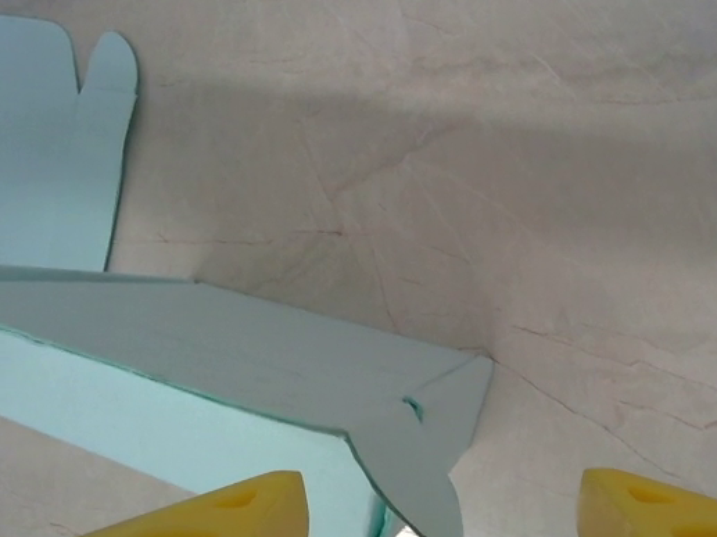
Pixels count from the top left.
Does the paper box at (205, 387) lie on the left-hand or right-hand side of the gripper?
I'm going with left.
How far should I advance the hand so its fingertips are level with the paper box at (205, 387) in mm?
35 mm ahead.
